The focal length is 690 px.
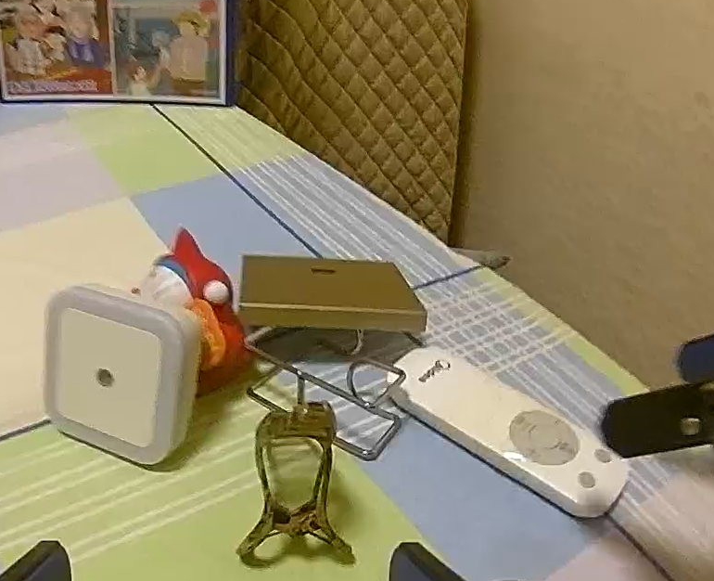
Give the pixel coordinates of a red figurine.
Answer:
(199,301)

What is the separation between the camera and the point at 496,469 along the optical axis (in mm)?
290

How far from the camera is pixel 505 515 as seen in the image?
0.270 metres

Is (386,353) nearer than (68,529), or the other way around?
(68,529)

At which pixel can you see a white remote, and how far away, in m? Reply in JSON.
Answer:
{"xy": [511, 432], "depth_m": 0.288}

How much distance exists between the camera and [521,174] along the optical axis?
0.969 m

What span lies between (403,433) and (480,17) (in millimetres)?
797

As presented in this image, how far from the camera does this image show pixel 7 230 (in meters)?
0.402

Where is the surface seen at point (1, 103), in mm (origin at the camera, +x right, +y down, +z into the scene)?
(-330, -190, 586)

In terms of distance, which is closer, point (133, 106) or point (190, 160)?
point (190, 160)

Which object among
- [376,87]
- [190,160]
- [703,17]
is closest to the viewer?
[190,160]

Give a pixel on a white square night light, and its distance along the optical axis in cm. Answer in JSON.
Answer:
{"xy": [117, 374], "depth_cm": 25.8}

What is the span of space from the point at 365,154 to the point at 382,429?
60.5 cm

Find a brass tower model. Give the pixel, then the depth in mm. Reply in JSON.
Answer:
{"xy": [293, 487], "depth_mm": 263}

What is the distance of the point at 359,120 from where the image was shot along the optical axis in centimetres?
83.4

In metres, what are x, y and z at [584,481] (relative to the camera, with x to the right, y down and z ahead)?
(0.097, 0.075, 0.270)

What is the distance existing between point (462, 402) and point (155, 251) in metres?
0.205

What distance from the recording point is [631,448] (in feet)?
0.684

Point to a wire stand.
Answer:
(343, 393)

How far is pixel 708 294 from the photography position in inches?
30.76

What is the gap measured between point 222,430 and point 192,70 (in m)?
0.391

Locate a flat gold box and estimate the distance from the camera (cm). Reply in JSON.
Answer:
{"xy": [325, 290], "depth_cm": 33.6}

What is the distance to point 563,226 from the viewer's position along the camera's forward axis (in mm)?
939
